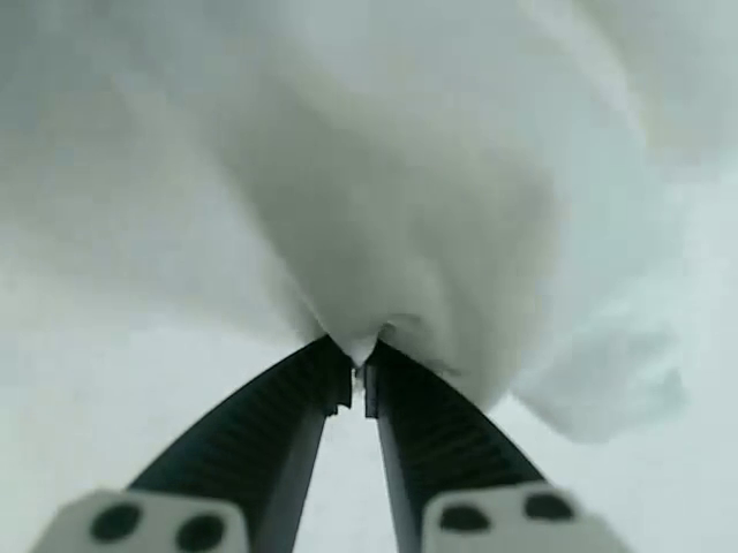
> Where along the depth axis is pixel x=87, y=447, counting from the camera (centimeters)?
around 14.3 centimeters
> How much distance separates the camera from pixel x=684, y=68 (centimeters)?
around 9.6 centimeters
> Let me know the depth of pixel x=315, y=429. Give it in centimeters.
around 11.2 centimeters
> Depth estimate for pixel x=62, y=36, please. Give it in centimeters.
around 9.7 centimeters
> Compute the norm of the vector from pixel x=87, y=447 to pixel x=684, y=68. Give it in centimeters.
around 16.8 centimeters
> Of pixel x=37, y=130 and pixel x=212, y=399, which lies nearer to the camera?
pixel x=37, y=130
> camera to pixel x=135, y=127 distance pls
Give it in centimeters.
around 10.5 centimeters
